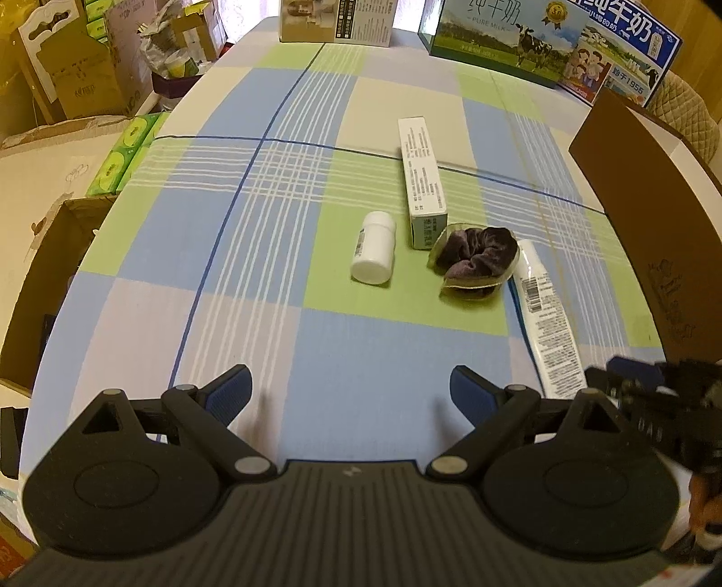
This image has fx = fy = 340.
The long carton seen at [422, 181] stays where it is. Does the white tube need to move up or down in the image to get there? Up
Does the small white bottle measure more than 0.01 m in width? Reply YES or NO. YES
In camera terms, the target is the long carton seen at [422, 181]: what left/right, up/down and forward/back move should the dark scrunchie seen at [476, 262] make to get there? Answer in meters. Left: 0.03 m, up: 0.06 m, forward: 0.03 m
From the camera's view, to reach the small white bottle, which way must the white tube travel horizontally? Left
